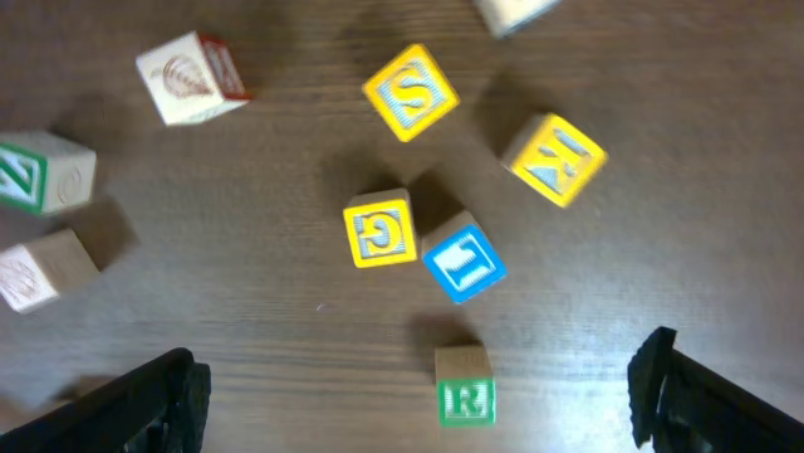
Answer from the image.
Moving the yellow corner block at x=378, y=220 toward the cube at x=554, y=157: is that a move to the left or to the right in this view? Right.
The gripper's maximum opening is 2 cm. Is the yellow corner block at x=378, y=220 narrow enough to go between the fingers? No.
